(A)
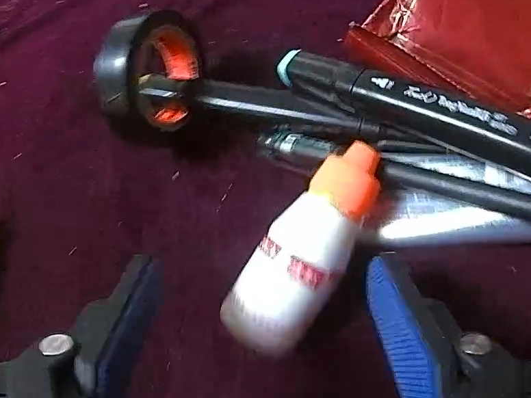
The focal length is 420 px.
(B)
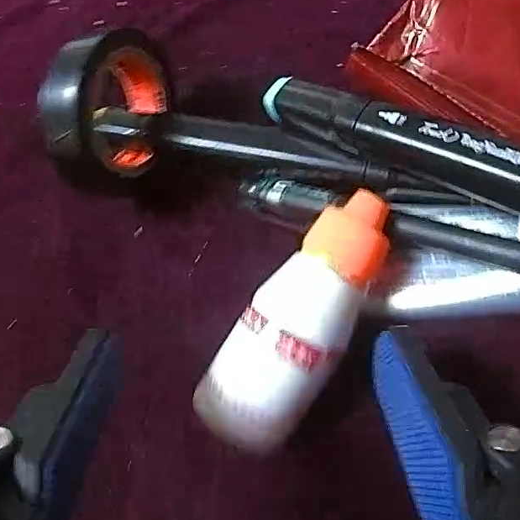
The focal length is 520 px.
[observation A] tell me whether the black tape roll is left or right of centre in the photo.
left

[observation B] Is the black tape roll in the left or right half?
left

